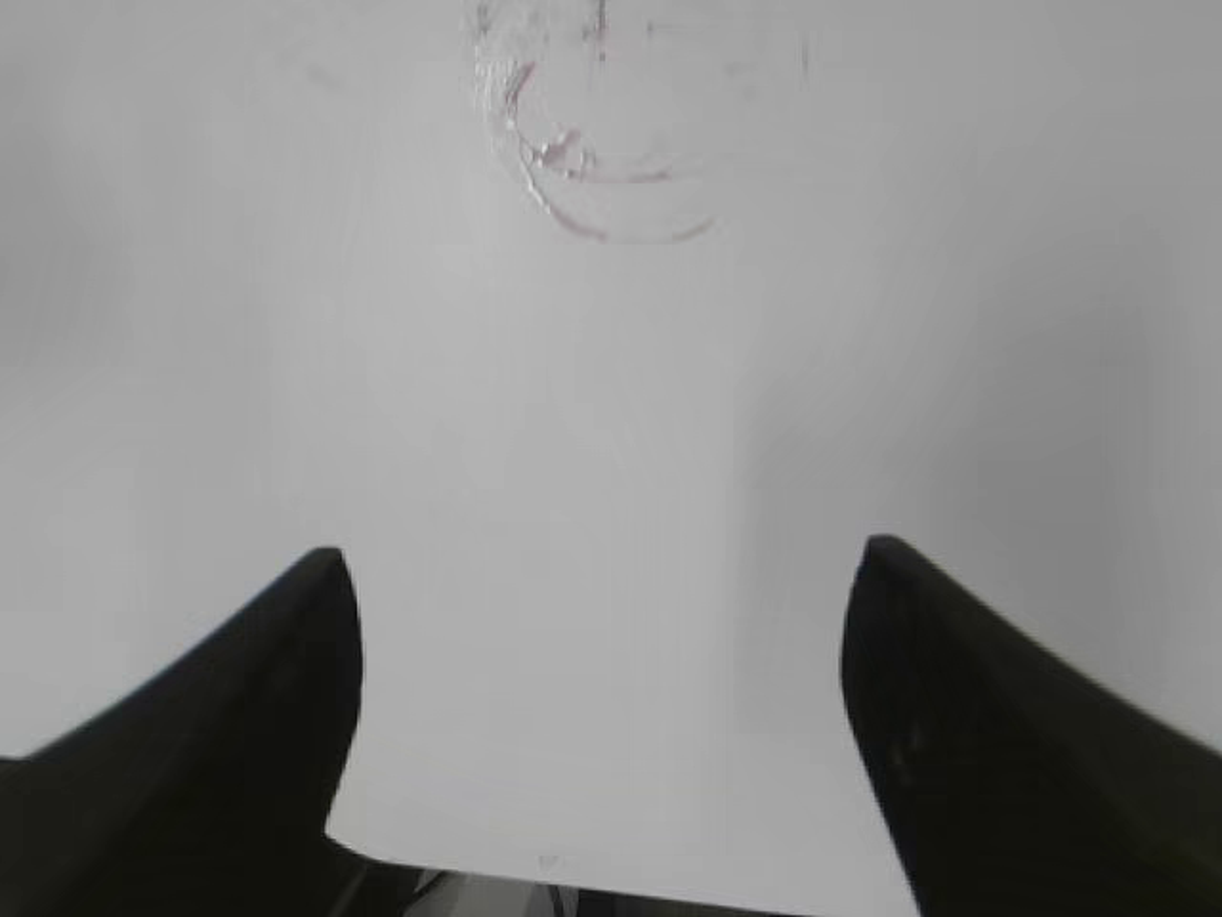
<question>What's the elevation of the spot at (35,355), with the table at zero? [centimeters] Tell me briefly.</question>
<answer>It's 0.0 cm up.</answer>
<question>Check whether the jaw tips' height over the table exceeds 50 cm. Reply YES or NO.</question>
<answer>NO</answer>
